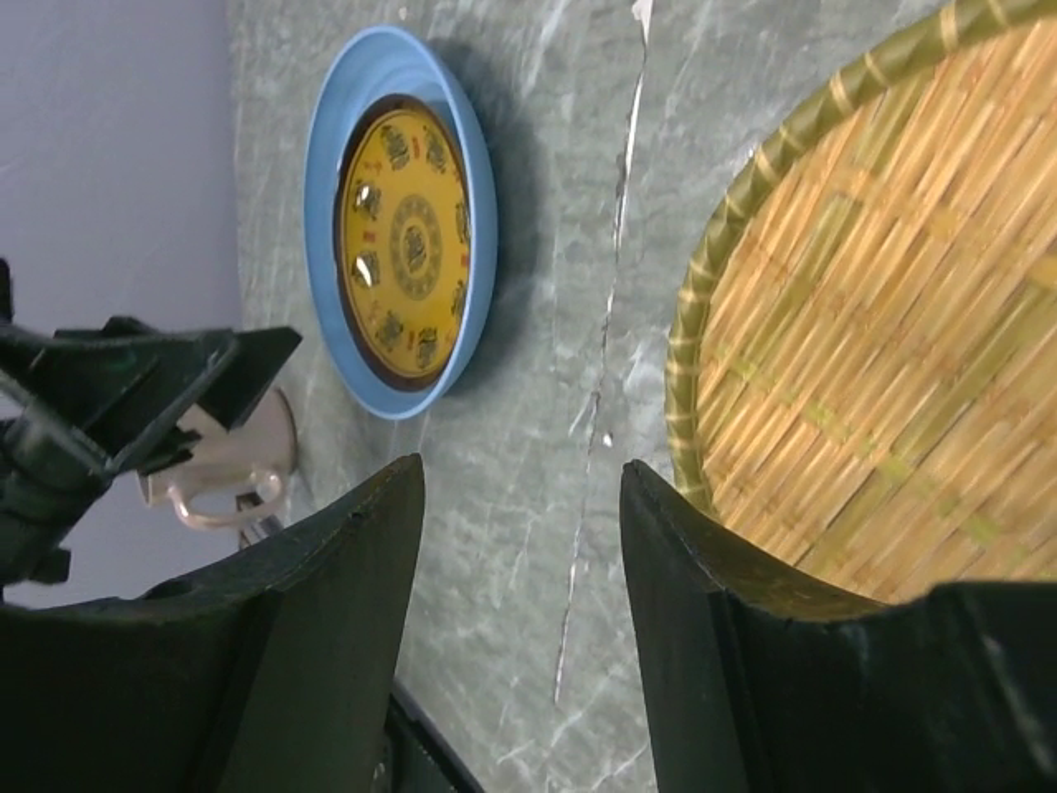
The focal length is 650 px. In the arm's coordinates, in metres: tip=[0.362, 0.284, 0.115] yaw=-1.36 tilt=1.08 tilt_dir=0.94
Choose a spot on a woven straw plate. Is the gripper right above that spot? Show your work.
Woven straw plate: at (861, 405)
Going straight down, the gripper lands at: (695, 435)
Gap right in the image ≈ 0.039 m
Gap up in the image ≈ 0.012 m
Image right, in the arm's axes = (cos(yaw), sin(yaw)) = (cos(-1.36), sin(-1.36)) = (0.209, -0.978)
Image up, in the arm's axes = (-sin(yaw), cos(yaw)) = (0.978, 0.209)
Move = gap right × image right + gap up × image up = 0.039 × (0.209, -0.978) + 0.012 × (0.978, 0.209) = (0.020, -0.036) m
Target = tip + move = (0.362, 0.284) + (0.020, -0.036) = (0.382, 0.248) m
Distance to move = √(0.020² + (-0.036)²) = 0.041 m
Lined up (within 0.02 m)? 0.041 ≥ 0.02, so no
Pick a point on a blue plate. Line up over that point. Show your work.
Blue plate: at (383, 61)
Going straight down, the gripper lands at: (695, 435)
Gap right in the image ≈ -0.215 m
Gap up in the image ≈ 0.158 m
Image right, in the arm's axes = (cos(yaw), sin(yaw)) = (cos(-1.36), sin(-1.36)) = (0.209, -0.978)
Image up, in the arm's axes = (-sin(yaw), cos(yaw)) = (0.978, 0.209)
Move = gap right × image right + gap up × image up = -0.215 × (0.209, -0.978) + 0.158 × (0.978, 0.209) = (0.110, 0.243) m
Target = tip + move = (0.362, 0.284) + (0.110, 0.243) = (0.472, 0.527) m
Distance to move = √(0.110² + 0.243²) = 0.267 m
Lined up before moving (within 0.02 m)? 0.267 ≥ 0.02, so no
